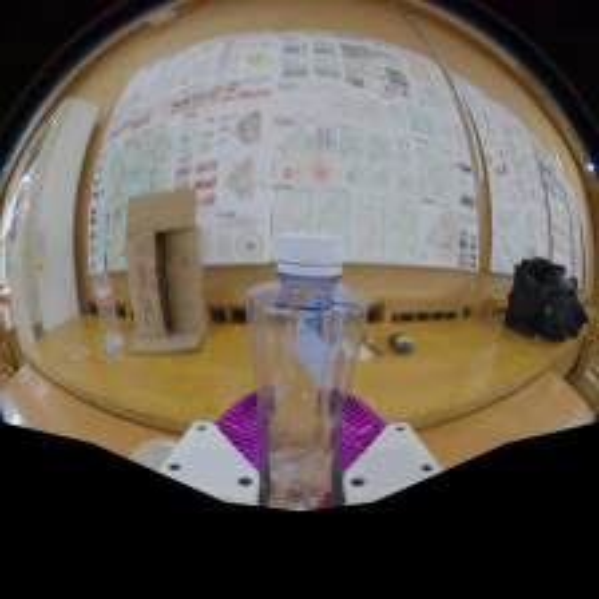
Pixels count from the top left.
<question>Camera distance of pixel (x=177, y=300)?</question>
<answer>About 594 mm.</answer>
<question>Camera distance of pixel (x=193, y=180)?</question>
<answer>About 658 mm.</answer>
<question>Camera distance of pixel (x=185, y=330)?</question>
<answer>About 613 mm.</answer>
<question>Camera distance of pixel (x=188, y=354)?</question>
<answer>About 510 mm.</answer>
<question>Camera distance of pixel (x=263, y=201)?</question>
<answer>About 683 mm.</answer>
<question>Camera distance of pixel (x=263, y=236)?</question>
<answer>About 706 mm.</answer>
